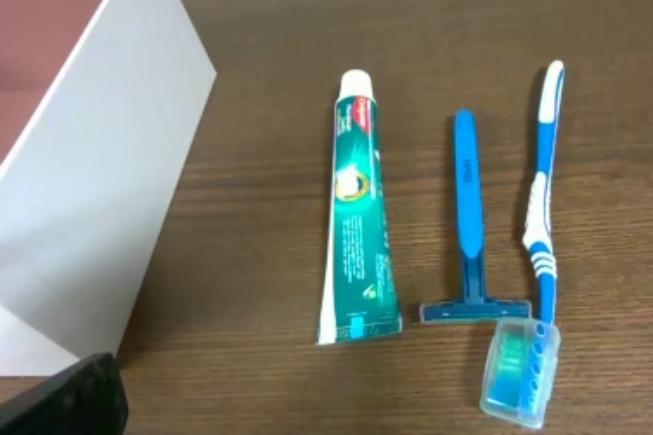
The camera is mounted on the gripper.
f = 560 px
Input: After rotating the image 180 degrees, does the teal Colgate toothpaste tube at (x=361, y=316) appear to the left of the toothbrush at (x=539, y=217)? Answer in JSON.
Output: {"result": "no"}
Input: If the photo were read like a map with north at the top, which of the teal Colgate toothpaste tube at (x=361, y=316) or the toothbrush at (x=539, y=217) would be further north? Answer in JSON.
Output: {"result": "the toothbrush"}
Input: From the camera's angle, does the toothbrush at (x=539, y=217) head right if it's pushed away from the teal Colgate toothpaste tube at (x=361, y=316)? Answer in JSON.
Output: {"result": "yes"}
